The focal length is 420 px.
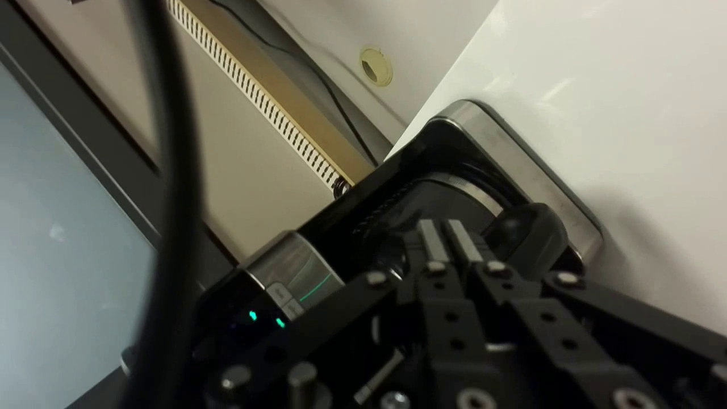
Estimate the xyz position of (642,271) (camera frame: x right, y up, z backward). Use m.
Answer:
(0.259, -0.061, -0.389)

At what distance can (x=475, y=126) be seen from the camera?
37.9cm

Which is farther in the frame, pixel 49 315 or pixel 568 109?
pixel 49 315

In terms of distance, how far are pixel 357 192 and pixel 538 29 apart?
209 mm

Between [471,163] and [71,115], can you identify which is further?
[71,115]

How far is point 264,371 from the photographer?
0.085 m

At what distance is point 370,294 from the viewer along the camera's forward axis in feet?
0.369

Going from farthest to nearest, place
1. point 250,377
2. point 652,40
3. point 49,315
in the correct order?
point 49,315 > point 652,40 > point 250,377

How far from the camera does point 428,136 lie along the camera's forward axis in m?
0.404

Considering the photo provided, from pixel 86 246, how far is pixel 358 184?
509 mm

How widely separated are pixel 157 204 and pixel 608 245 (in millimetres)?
628

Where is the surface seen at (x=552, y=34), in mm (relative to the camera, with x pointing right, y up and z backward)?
(155, 142, -345)

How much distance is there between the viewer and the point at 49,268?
2.061ft

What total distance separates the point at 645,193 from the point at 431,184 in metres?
0.177

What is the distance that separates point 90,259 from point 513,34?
0.671 metres

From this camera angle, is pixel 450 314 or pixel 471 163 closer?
pixel 450 314

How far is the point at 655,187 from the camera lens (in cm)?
34.0

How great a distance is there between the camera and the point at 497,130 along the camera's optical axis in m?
0.383

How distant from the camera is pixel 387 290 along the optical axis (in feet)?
0.376

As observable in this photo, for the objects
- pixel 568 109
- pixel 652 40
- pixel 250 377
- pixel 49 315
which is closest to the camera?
pixel 250 377

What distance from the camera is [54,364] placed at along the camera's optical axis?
586 millimetres

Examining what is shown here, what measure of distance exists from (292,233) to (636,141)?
0.281m

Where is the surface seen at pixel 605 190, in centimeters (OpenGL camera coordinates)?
(21.2, 1.4, -36.7)
